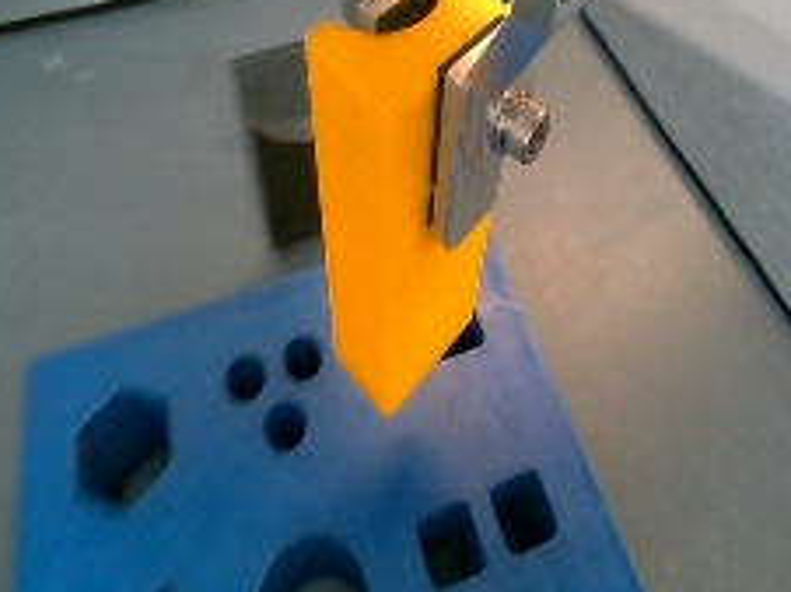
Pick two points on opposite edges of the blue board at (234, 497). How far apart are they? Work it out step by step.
Real size ~ 23.7 cm
Edge pixels: (22, 497), (600, 497)
Apparent size = 600 - 22 = 578 px
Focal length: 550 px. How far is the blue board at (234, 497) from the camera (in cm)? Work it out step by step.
Distance = focal length * real size / apparent size = 550 * 23.7 / 578 = 22.6 cm
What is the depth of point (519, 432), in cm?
24.1
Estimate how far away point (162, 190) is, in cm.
36.5
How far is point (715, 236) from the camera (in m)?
0.360
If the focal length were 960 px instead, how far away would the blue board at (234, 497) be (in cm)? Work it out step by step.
Distance = focal length * real size / apparent size = 960 * 23.7 / 578 = 39.4 cm
